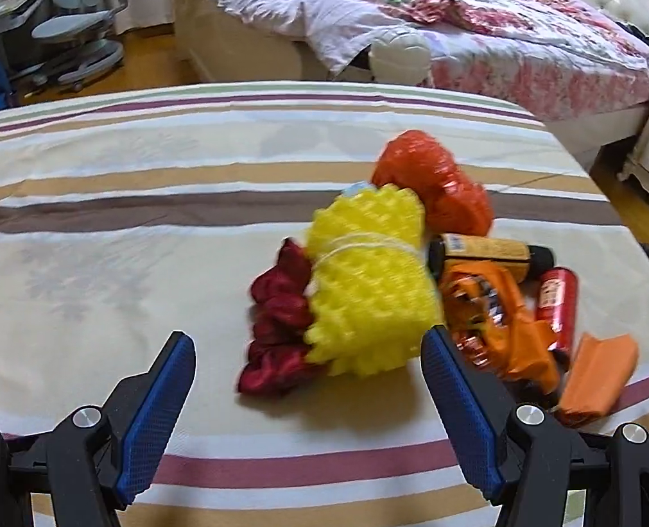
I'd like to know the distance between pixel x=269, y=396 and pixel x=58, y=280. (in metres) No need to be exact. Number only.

0.13

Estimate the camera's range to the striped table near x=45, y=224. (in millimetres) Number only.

196

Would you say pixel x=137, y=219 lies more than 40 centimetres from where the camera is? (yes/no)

No.

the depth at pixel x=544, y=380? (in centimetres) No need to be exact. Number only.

13

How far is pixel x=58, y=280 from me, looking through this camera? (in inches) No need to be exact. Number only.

7

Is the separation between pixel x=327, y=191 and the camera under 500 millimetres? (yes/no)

Yes.

